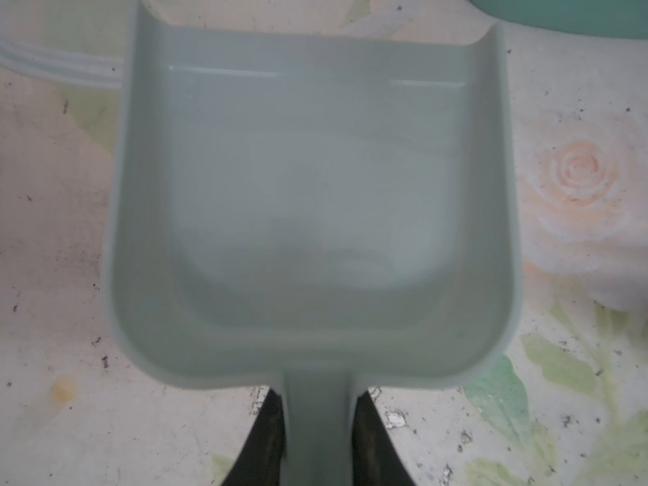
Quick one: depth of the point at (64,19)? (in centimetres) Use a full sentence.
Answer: Looking through the camera, the point at (64,19) is about 15.7 centimetres away.
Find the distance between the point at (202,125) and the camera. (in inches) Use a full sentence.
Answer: The point at (202,125) has a depth from the camera of 4.0 inches.
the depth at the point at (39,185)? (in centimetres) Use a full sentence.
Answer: The point at (39,185) sits 14.8 centimetres from the camera.
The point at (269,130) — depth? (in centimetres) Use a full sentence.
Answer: The point at (269,130) has a depth from the camera of 10.3 centimetres.
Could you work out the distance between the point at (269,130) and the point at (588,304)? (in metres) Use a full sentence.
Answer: The point at (269,130) and the point at (588,304) sit about 0.191 metres from each other.
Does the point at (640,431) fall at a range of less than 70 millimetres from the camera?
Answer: no
